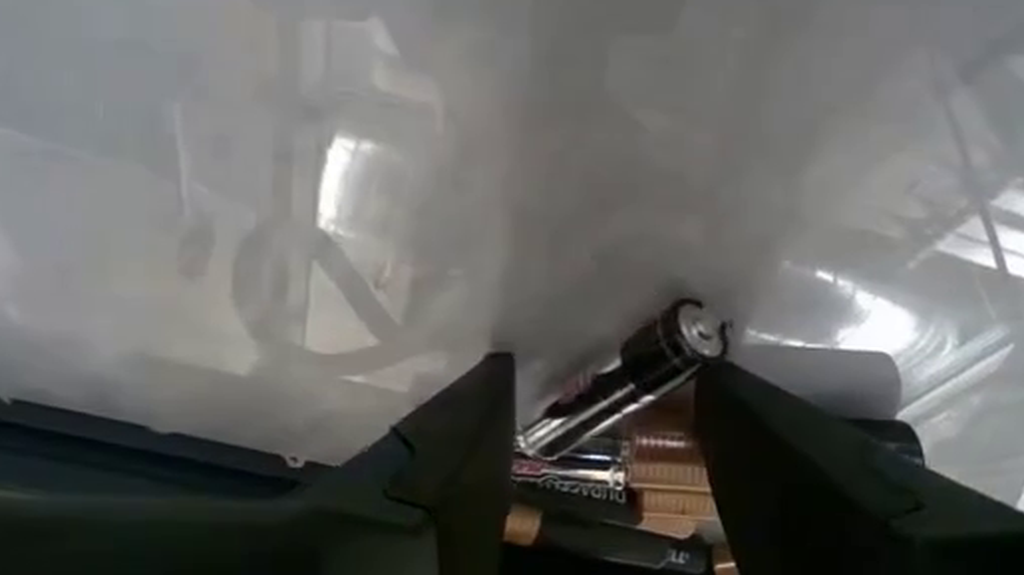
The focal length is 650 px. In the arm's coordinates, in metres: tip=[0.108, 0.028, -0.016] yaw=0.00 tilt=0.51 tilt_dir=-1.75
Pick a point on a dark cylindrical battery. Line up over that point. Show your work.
Dark cylindrical battery: pixel (657, 353)
Spot straight below the gripper: (591, 387)
Error right in the image ≈ 0.009 m
Error up in the image ≈ 0.014 m
Image right, in the arm's axes = (cos(yaw), sin(yaw)) = (cos(0.00), sin(0.00)) = (1.000, 0.000)
Image up, in the arm's axes = (-sin(yaw), cos(yaw)) = (0.000, 1.000)
Move = error right × image right + error up × image up = 0.009 × (1.000, 0.000) + 0.014 × (0.000, 1.000) = (0.009, 0.014) m
Target = tip + move = (0.108, 0.028) + (0.009, 0.014) = (0.117, 0.042) m
Distance to move = √(0.009² + 0.014²) = 0.017 m
Lined up before the move (within 0.02 m)? 0.017 < 0.02, so yes
